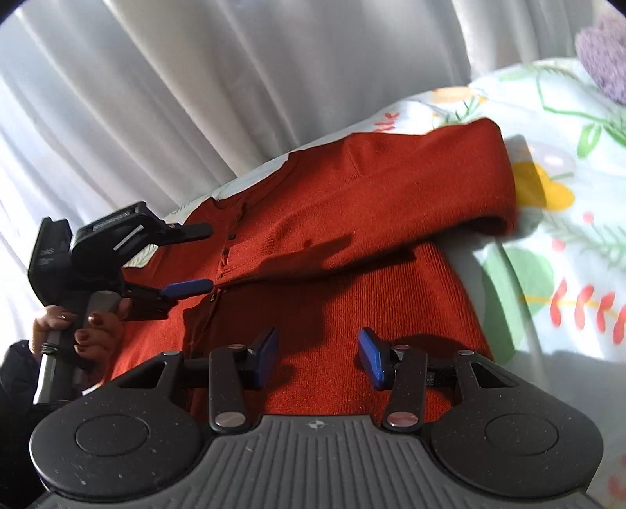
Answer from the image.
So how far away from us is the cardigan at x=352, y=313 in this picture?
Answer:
16.7 cm.
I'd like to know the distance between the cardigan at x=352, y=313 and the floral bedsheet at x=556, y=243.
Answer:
14.0 cm.
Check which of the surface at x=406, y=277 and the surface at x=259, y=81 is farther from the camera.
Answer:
The surface at x=259, y=81.
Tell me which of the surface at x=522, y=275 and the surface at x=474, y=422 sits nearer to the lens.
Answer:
The surface at x=474, y=422.
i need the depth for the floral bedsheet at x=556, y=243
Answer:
13.8 cm.
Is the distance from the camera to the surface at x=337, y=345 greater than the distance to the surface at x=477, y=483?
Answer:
Yes.
